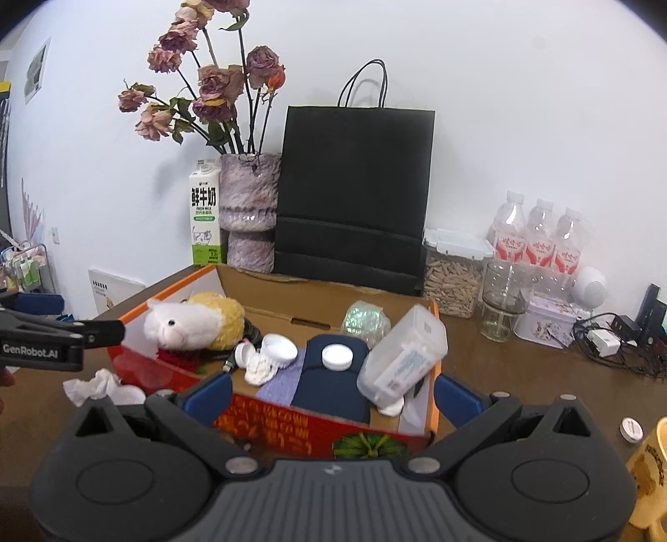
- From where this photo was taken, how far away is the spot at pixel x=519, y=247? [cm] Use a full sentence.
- The z-distance from the camera to the spot at pixel x=519, y=247 is 46.3 cm.
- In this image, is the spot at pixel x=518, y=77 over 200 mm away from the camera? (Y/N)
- Y
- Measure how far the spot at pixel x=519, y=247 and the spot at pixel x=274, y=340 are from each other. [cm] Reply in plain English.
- Straight-line distance, the spot at pixel x=519, y=247 to the spot at pixel x=274, y=340: 42.8 cm.
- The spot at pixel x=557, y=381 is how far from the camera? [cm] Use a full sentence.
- The camera sees the spot at pixel x=557, y=381 at a depth of 34.5 cm.
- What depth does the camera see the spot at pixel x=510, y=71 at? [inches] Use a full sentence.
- From where the picture was taken, the spot at pixel x=510, y=71 is about 14.9 in away.
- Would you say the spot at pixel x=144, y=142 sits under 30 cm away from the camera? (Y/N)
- N
